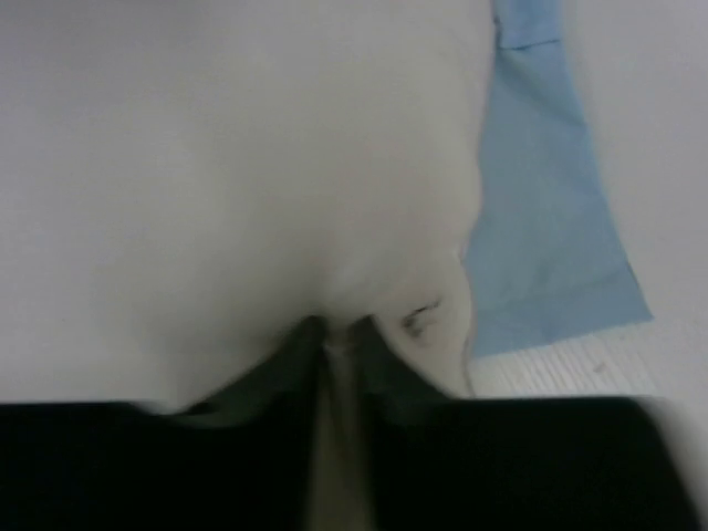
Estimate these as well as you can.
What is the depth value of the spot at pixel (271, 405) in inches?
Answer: 2.9 in
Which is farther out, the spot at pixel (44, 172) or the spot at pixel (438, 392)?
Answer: the spot at pixel (44, 172)
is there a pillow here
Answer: yes
